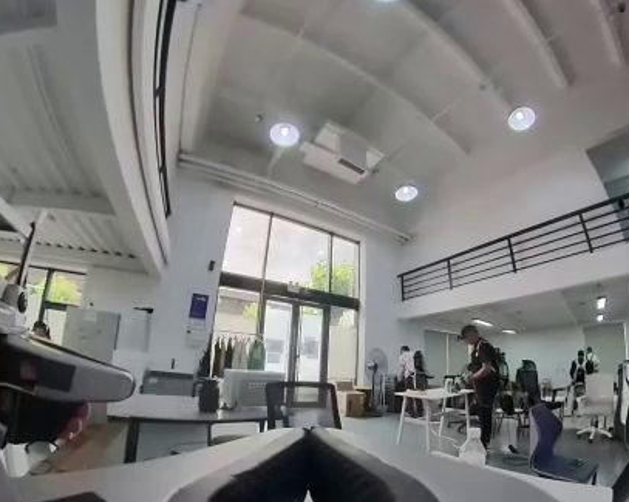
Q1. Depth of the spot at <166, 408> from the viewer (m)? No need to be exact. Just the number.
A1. 1.2

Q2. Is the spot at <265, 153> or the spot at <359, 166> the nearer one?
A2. spot at <359, 166>

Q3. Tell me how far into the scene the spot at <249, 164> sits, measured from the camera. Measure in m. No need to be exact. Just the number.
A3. 5.7

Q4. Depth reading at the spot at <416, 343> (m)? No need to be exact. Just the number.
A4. 6.4

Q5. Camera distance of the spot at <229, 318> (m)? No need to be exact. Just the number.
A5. 4.5

